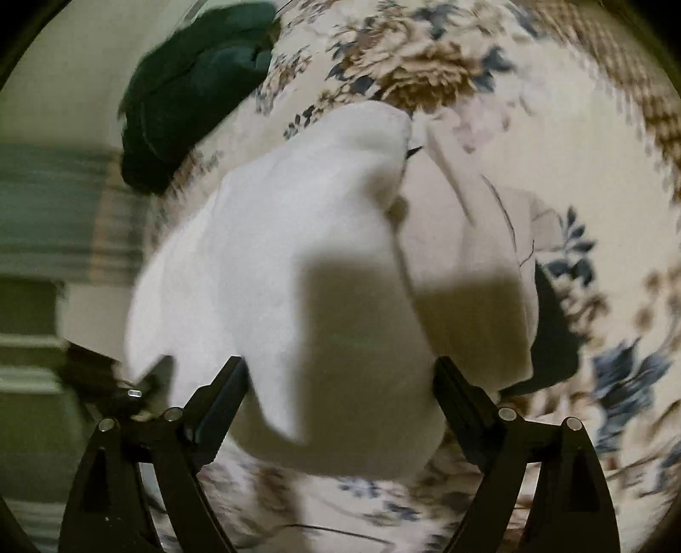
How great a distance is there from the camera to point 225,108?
613 mm

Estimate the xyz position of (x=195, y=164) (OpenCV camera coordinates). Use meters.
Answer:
(-0.513, -0.437, 0.741)

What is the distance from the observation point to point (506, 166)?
0.736 feet

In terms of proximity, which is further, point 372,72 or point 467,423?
point 372,72

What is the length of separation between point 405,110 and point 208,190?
579mm

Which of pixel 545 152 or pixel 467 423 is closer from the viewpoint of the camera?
pixel 467 423

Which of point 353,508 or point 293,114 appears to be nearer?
point 353,508

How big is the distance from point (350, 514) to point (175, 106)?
109.6cm

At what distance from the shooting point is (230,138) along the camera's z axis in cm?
59.8

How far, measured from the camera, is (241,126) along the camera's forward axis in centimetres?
56.6

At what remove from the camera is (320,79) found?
0.399 m

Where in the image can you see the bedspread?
(574, 169)

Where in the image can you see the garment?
[277,255]

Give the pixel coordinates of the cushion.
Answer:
[191,85]

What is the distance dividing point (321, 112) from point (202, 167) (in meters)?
0.519

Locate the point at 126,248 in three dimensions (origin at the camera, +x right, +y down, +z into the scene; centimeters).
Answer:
(-129.1, -24.5, 116.8)

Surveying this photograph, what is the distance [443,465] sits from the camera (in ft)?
0.832

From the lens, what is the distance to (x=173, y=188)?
35.15 inches

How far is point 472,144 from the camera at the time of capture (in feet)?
0.809

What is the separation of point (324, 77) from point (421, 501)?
0.739 meters
